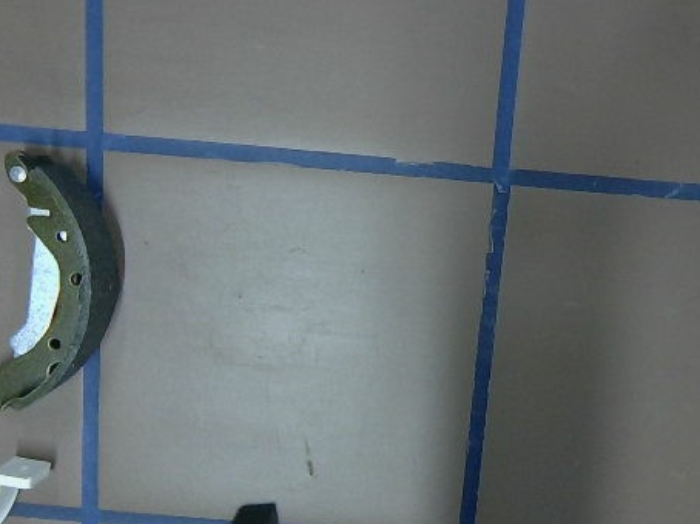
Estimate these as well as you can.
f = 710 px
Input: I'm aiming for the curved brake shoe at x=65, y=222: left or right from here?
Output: left
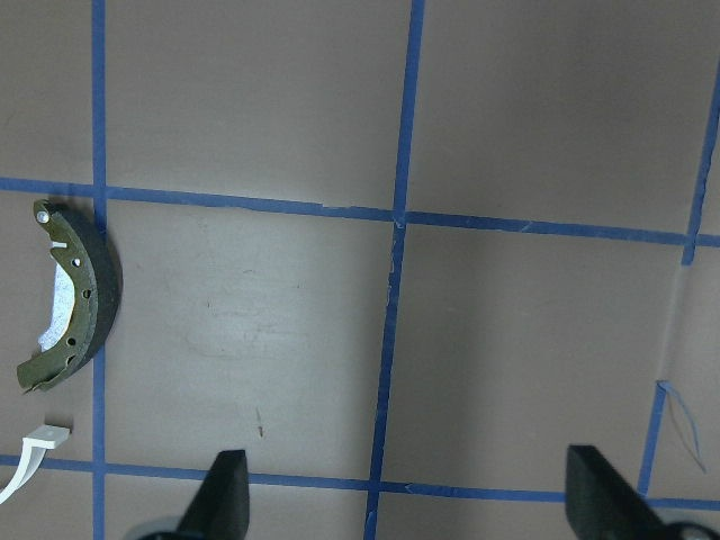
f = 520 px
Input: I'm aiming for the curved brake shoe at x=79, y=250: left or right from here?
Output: left
